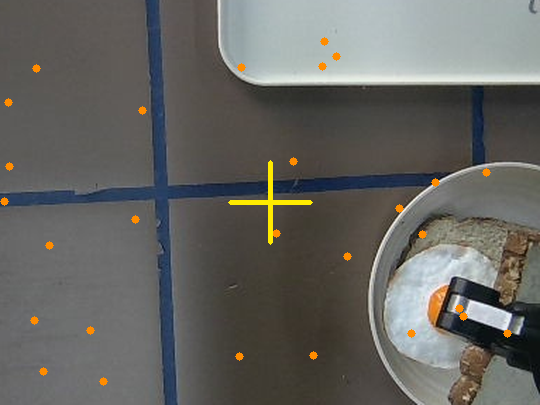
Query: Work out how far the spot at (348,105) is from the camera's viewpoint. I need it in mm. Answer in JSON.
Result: {"estimate_mm": 497}
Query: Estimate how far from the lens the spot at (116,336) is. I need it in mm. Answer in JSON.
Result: {"estimate_mm": 489}
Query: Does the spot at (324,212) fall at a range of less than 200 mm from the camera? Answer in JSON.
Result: {"estimate": false}
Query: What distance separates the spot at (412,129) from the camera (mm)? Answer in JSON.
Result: {"estimate_mm": 503}
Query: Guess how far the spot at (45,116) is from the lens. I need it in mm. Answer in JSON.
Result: {"estimate_mm": 474}
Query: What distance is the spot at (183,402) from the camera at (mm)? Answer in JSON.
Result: {"estimate_mm": 498}
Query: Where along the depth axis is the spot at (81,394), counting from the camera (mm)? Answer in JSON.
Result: {"estimate_mm": 489}
